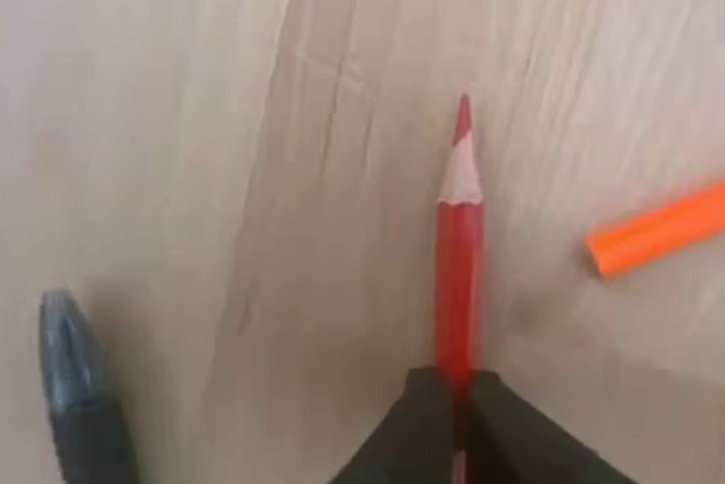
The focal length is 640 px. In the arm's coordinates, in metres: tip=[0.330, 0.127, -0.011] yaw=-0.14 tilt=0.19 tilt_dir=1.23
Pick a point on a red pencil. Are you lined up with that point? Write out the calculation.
Red pencil: at (457, 253)
Spot straight below the gripper: (452, 419)
Offset right in the picture ≈ 0.000 m
Offset up in the picture ≈ 0.028 m
Picture right, in the arm's axes = (cos(yaw), sin(yaw)) = (cos(-0.14), sin(-0.14)) = (0.990, -0.140)
Picture up, in the arm's axes = (-sin(yaw), cos(yaw)) = (0.140, 0.990)
Move = offset right × picture right + offset up × picture up = 0.000 × (0.990, -0.140) + 0.028 × (0.140, 0.990) = (0.004, 0.028) m
Goal = tip + move = (0.330, 0.127) + (0.004, 0.028) = (0.334, 0.155) m
Length of the move = √(0.004² + 0.028²) = 0.028 m
Lined up (within 0.02 m)? 0.028 ≥ 0.02, so no
